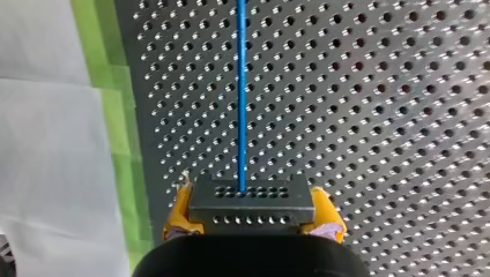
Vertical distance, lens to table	32.7 centimeters
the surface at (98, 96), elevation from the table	0.0 centimeters
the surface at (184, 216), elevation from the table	24.0 centimeters
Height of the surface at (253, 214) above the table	23.7 centimeters
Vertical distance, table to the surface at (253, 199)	23.3 centimeters
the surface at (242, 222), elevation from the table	23.8 centimeters
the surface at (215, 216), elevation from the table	23.9 centimeters
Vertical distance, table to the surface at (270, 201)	23.3 centimeters
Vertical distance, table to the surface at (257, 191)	22.9 centimeters
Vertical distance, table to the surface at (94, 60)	0.0 centimeters
